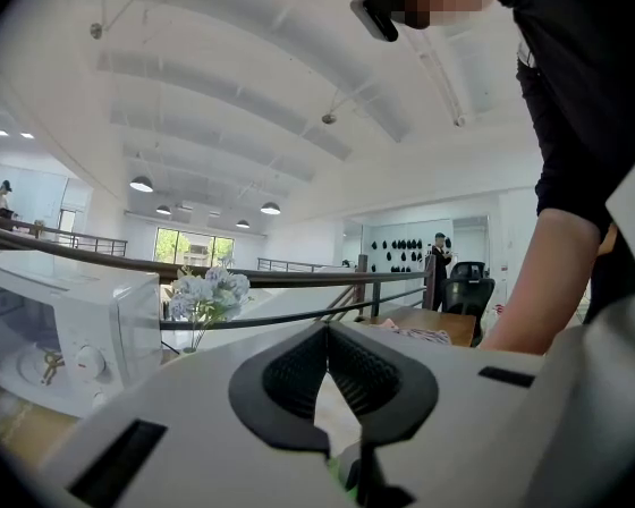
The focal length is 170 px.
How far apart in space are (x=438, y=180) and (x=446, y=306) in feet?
6.87

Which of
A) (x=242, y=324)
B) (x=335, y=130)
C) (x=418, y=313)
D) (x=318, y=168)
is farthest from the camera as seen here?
(x=318, y=168)

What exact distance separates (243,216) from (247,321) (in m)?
5.85

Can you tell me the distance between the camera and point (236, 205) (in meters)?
5.70

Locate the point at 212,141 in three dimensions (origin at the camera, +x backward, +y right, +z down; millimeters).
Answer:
(-3096, -2422, -2512)

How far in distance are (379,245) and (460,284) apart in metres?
3.91

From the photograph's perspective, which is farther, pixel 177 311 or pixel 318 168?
pixel 318 168

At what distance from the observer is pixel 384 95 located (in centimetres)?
186.8

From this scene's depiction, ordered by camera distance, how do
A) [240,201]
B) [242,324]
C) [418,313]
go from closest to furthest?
[242,324] < [418,313] < [240,201]

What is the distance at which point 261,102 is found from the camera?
2.32m

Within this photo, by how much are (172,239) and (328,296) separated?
5.77m

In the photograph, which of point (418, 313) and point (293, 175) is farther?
point (293, 175)

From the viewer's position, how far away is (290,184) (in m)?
5.00

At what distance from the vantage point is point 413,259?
4195mm

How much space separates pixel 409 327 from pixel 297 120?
145.04 inches

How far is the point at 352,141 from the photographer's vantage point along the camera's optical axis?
3.15 metres

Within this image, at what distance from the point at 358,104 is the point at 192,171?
172.60 inches

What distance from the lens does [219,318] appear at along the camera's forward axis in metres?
0.27

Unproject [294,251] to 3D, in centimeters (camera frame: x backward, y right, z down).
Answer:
(-531.9, -72.7, -8.5)

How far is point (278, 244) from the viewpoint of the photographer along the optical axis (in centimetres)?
558.9

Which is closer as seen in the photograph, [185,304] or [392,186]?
[185,304]

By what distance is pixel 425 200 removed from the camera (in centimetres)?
241.3

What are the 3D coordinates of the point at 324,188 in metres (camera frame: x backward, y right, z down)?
(-4.332, 0.187, -1.731)
